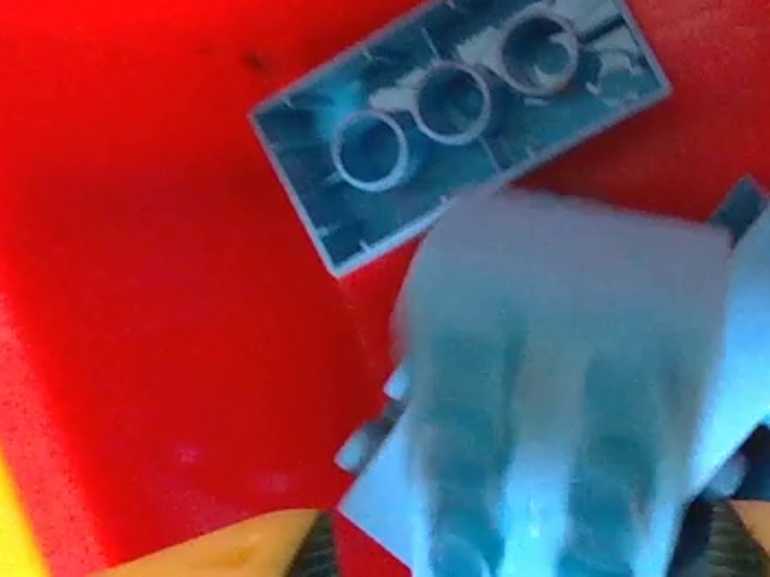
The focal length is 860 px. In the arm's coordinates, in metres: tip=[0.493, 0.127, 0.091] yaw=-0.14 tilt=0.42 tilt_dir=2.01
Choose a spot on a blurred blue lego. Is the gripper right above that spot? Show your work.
Blurred blue lego: pixel (551, 354)
Going straight down, the gripper lands at: (540, 513)
Error right in the image ≈ 0.000 m
Error up in the image ≈ 0.018 m
Image right, in the arm's axes = (cos(yaw), sin(yaw)) = (cos(-0.14), sin(-0.14)) = (0.990, -0.140)
Image up, in the arm's axes = (-sin(yaw), cos(yaw)) = (0.140, 0.990)
Move = error right × image right + error up × image up = 0.000 × (0.990, -0.140) + 0.018 × (0.140, 0.990) = (0.003, 0.018) m
Goal = tip + move = (0.493, 0.127) + (0.003, 0.018) = (0.496, 0.145) m
Distance to move = √(0.003² + 0.018²) = 0.018 m
Lined up (within 0.02 m)? 0.018 < 0.02, so yes
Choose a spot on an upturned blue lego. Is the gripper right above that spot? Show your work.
Upturned blue lego: pixel (453, 112)
Going straight down, the gripper lands at: (540, 513)
Error right in the image ≈ -0.022 m
Error up in the image ≈ 0.048 m
Image right, in the arm's axes = (cos(yaw), sin(yaw)) = (cos(-0.14), sin(-0.14)) = (0.990, -0.140)
Image up, in the arm's axes = (-sin(yaw), cos(yaw)) = (0.140, 0.990)
Move = error right × image right + error up × image up = -0.022 × (0.990, -0.140) + 0.048 × (0.140, 0.990) = (-0.015, 0.051) m
Goal = tip + move = (0.493, 0.127) + (-0.015, 0.051) = (0.478, 0.178) m
Distance to move = √((-0.015)² + 0.051²) = 0.053 m
Lined up (within 0.02 m)? 0.053 ≥ 0.02, so no
